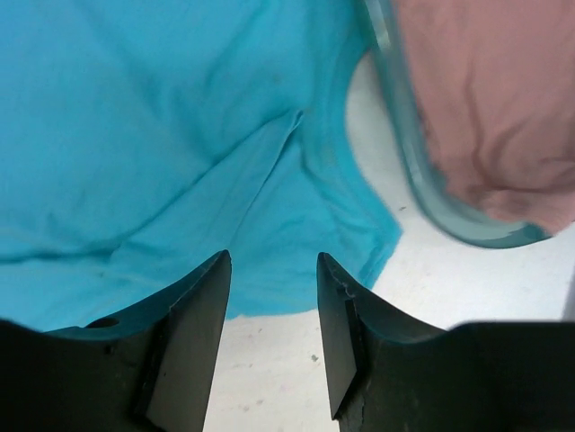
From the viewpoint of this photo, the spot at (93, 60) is 22.4 cm away.
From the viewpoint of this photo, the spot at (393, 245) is 30.4 cm away.
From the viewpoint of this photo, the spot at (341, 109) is 25.8 cm away.
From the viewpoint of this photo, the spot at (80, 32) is 21.8 cm away.
